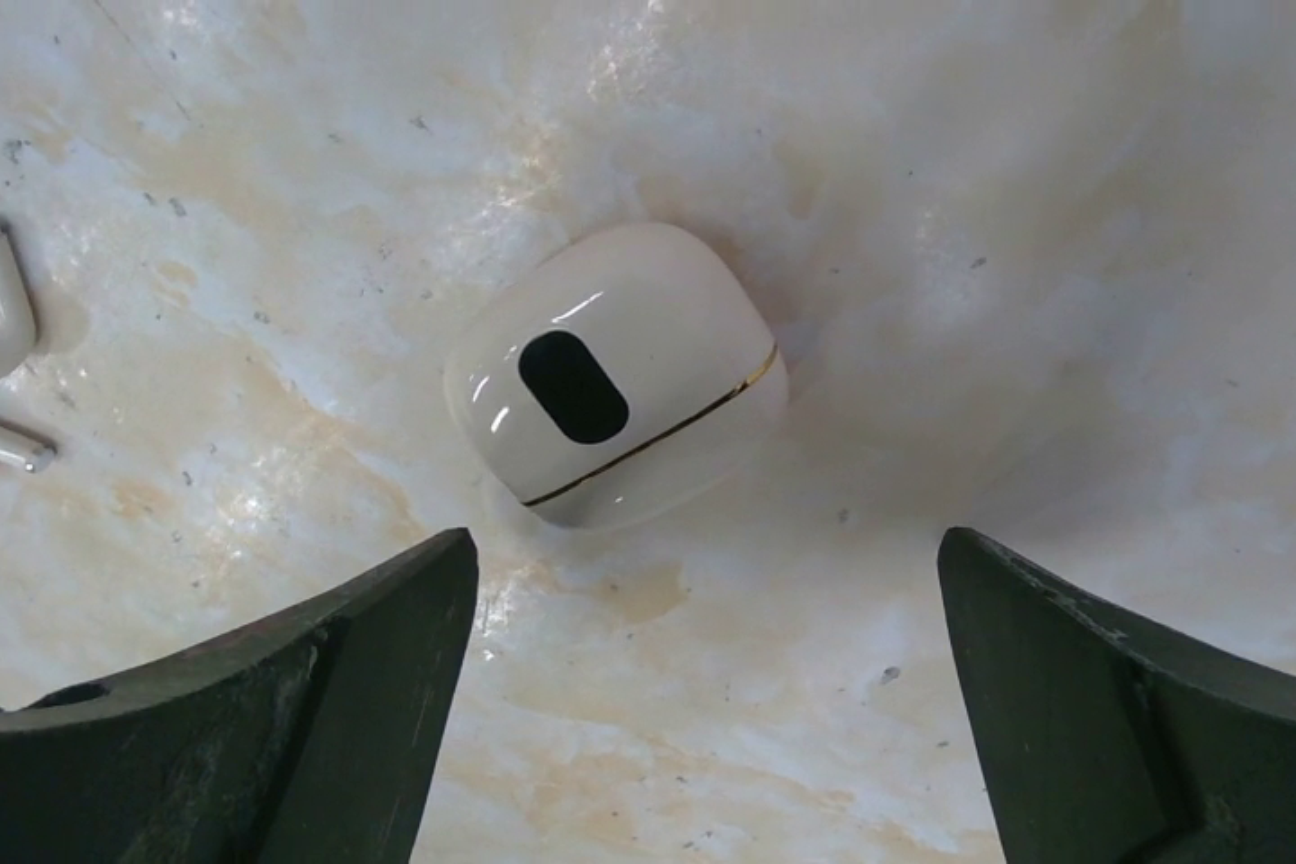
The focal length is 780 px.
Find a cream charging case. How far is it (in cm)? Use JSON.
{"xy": [612, 368], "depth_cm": 12.4}
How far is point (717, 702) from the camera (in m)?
0.183
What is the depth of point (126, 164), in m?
0.132
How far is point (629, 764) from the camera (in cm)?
19.6
